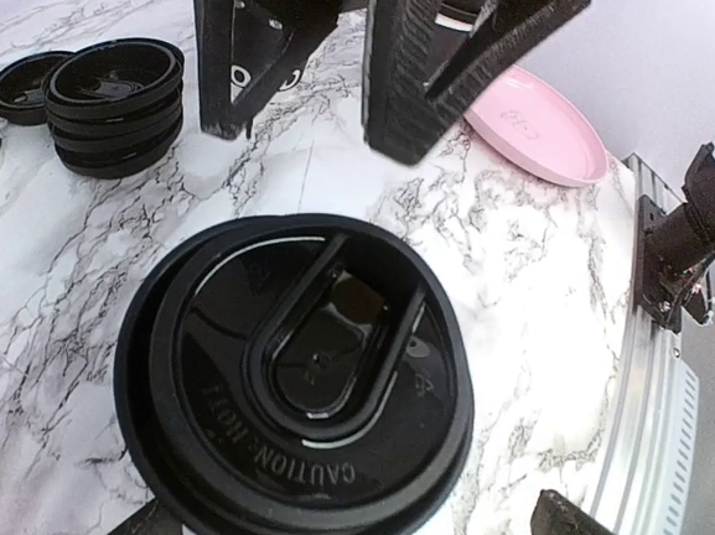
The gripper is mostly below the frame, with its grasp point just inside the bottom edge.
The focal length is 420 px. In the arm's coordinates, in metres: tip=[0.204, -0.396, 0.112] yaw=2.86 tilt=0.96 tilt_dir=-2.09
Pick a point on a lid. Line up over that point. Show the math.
Lid: pixel (299, 427)
Where the gripper would land: (356, 523)
Offset right in the picture ~ -0.019 m
Offset up in the picture ~ 0.018 m
Picture right, in the arm's axes = (cos(yaw), sin(yaw)) = (cos(2.86), sin(2.86)) = (-0.961, 0.278)
Picture up, in the arm's axes = (-sin(yaw), cos(yaw)) = (-0.278, -0.961)
Move = offset right * picture right + offset up * picture up = -0.019 * (-0.961, 0.278) + 0.018 * (-0.278, -0.961) = (0.013, -0.023) m
Goal = tip + move = (0.204, -0.396) + (0.013, -0.023) = (0.217, -0.419) m
Distance to move = sqrt(0.013**2 + (-0.023)**2) = 0.026 m
Lined up before moving (within 0.02 m)? 0.026 >= 0.02, so no
